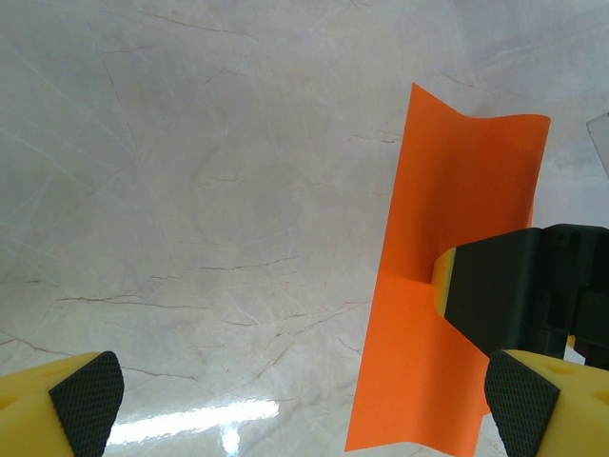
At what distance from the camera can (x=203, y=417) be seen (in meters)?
0.144

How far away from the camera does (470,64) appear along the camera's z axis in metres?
0.230

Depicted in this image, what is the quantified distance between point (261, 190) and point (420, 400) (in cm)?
15.7

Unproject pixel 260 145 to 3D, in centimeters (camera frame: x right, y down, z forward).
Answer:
(-1.6, -3.4, 15.2)

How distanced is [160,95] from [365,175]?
10.1cm

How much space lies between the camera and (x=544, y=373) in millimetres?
74

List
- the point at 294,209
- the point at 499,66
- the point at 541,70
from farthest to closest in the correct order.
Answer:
the point at 541,70, the point at 499,66, the point at 294,209

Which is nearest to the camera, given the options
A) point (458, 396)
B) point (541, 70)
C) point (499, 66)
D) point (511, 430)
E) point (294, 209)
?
point (511, 430)

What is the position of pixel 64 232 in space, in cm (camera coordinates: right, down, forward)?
(-7.3, 0.1, 11.5)

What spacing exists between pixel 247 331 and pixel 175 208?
0.189 ft

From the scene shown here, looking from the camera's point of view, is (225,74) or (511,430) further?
(225,74)

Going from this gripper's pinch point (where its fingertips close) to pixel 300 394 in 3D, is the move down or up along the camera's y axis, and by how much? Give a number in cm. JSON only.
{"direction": "down", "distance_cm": 4.0}

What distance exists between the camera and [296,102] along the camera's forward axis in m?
0.161

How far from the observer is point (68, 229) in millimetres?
116

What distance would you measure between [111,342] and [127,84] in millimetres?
86

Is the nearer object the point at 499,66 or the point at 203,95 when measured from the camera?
the point at 203,95

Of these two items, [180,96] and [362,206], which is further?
[362,206]

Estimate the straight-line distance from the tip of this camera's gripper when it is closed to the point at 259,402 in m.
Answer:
0.077

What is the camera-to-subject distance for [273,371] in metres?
0.161

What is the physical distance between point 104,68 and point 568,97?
35.2cm

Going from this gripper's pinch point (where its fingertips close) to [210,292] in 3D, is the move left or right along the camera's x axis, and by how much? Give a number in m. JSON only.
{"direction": "left", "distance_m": 0.035}

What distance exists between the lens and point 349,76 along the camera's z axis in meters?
0.177

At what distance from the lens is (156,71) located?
0.128m

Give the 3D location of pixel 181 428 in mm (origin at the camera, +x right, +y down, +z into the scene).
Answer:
(-44, 75, 139)

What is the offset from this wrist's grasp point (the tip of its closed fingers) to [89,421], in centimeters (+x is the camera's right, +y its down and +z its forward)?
(-4.7, 0.7, -1.2)

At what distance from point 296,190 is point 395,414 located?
138 millimetres

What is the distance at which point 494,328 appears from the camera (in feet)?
0.524
